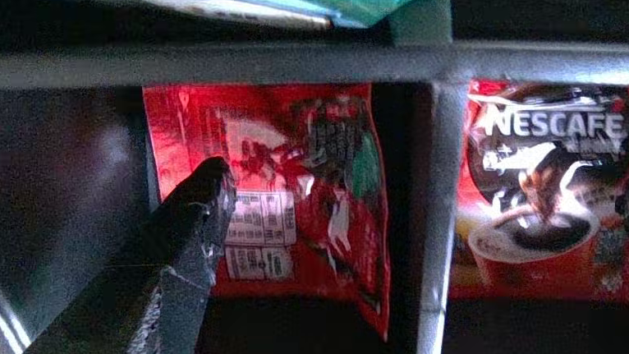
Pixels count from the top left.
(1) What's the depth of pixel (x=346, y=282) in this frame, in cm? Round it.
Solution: 15 cm or so.
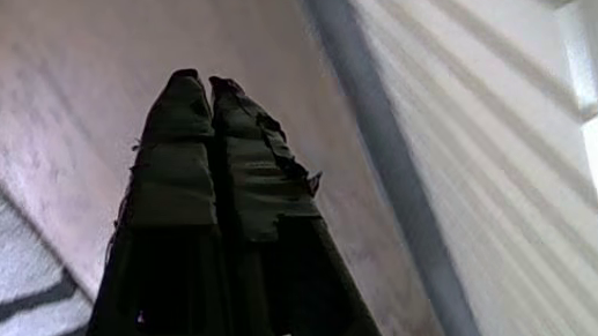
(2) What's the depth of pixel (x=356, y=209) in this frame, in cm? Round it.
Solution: 67 cm or so.
